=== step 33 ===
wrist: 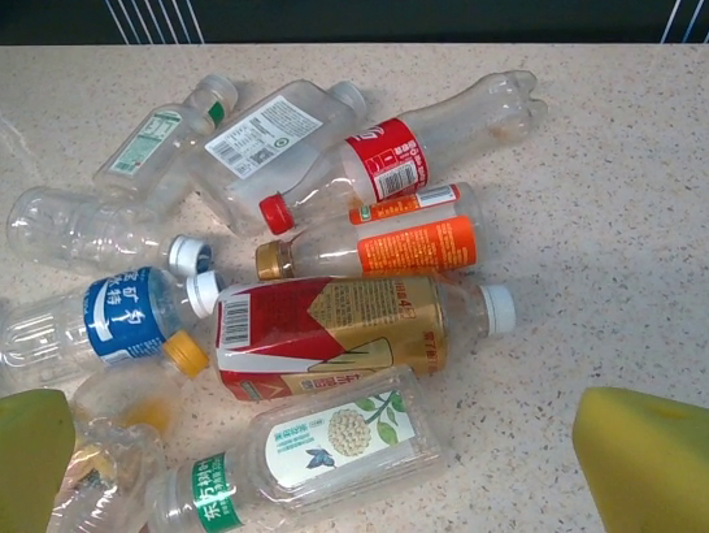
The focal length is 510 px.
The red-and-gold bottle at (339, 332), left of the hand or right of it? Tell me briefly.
Looks like right.
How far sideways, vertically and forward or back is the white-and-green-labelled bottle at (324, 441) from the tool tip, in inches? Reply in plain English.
0 inches to the right, 6 inches down and 5 inches forward to reach the white-and-green-labelled bottle at (324, 441).
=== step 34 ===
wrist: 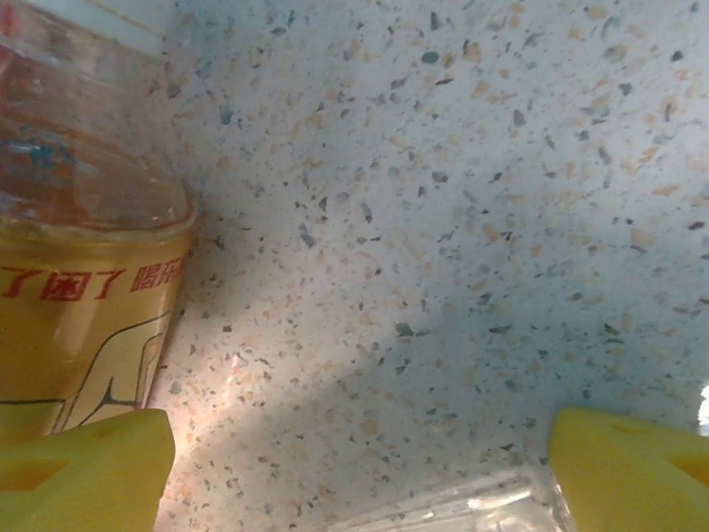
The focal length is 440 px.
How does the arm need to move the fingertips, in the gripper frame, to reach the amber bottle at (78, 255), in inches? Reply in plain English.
To get to the amber bottle at (78, 255): 2 inches to the left, 2 inches up and 0 inches back.
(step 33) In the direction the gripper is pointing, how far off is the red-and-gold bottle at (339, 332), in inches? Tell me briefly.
About 7 inches along the axis.
